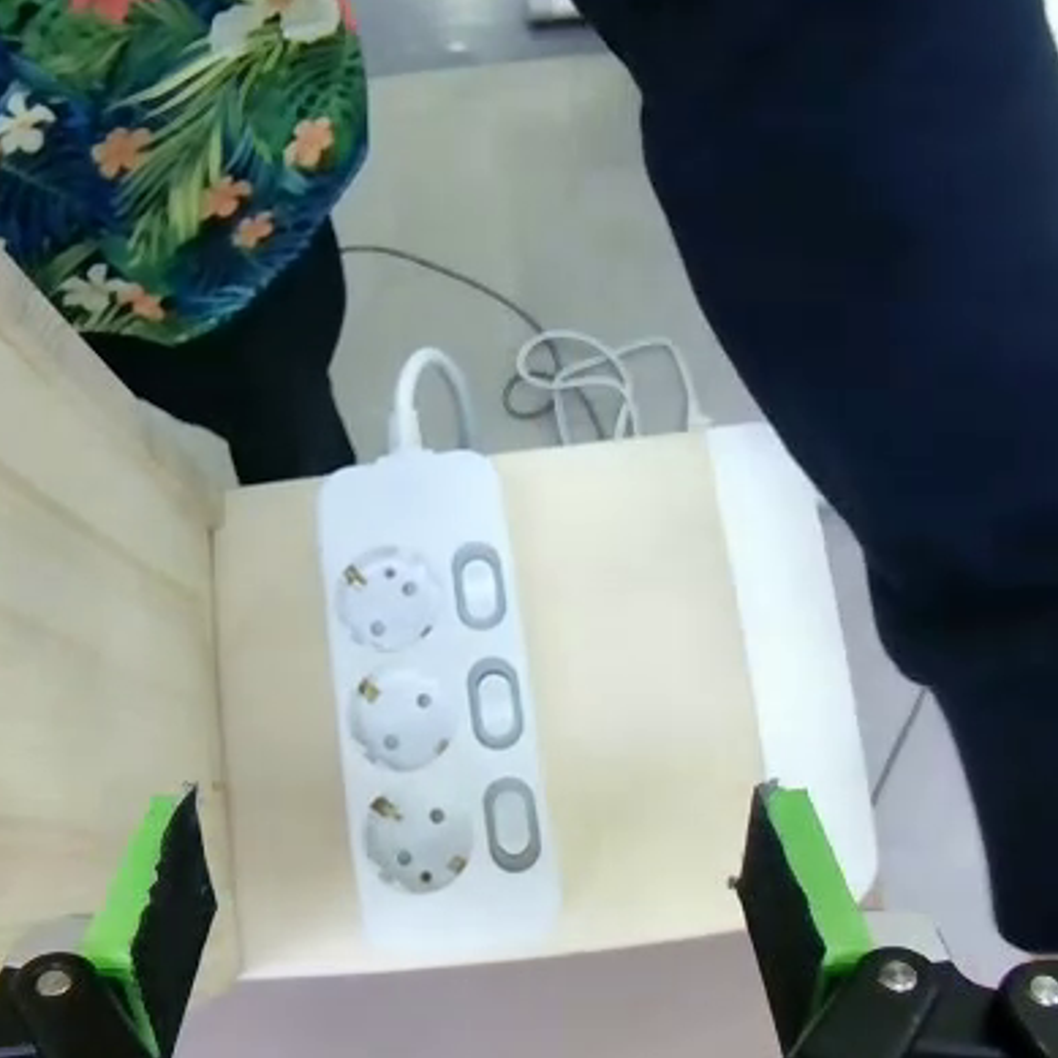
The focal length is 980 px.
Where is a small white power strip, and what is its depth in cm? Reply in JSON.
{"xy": [433, 681], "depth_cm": 33.9}
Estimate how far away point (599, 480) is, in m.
0.398
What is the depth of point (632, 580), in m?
0.385
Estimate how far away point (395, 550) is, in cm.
35.4
